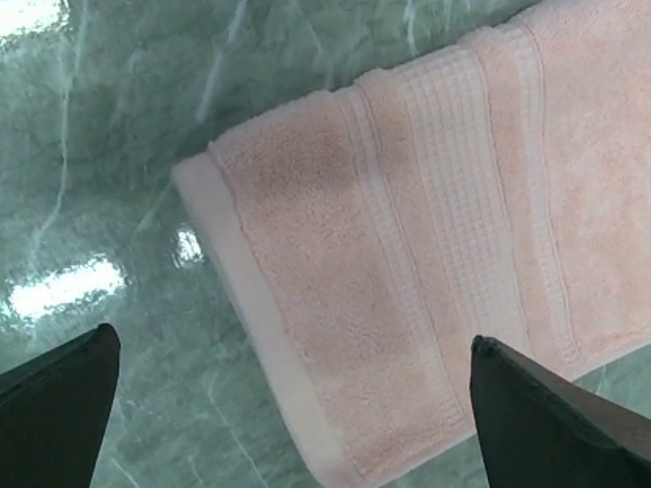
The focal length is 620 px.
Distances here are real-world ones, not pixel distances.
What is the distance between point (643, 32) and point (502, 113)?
7.0 cm

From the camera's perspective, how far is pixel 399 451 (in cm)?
28.0

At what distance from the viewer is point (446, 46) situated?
9.31 inches

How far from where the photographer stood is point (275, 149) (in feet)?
0.72

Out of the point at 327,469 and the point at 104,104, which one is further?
the point at 327,469

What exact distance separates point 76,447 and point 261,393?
0.14 meters

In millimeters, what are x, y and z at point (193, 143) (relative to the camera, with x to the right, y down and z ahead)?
(-47, -36, 220)

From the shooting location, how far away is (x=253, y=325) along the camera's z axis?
0.23 meters

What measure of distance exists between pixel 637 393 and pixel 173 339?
0.25 metres

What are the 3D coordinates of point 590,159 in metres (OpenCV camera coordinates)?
(0.114, -0.036, 0.267)

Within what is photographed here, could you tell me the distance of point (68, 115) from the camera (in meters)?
0.20

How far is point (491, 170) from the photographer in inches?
9.99

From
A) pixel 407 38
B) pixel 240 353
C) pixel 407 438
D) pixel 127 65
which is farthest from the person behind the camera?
pixel 407 438

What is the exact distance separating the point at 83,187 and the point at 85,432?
4.35 inches

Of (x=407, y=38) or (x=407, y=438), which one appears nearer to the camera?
(x=407, y=38)

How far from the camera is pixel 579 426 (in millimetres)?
89

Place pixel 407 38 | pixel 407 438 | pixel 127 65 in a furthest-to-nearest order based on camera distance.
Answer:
pixel 407 438 → pixel 407 38 → pixel 127 65

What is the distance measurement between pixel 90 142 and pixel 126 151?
0.01 meters

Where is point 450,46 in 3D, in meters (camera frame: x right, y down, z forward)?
(0.047, -0.073, 0.232)

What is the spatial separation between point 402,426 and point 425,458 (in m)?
0.02

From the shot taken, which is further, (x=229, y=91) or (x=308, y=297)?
(x=308, y=297)

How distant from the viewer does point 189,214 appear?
217mm

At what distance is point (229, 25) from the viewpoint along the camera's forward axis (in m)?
0.21
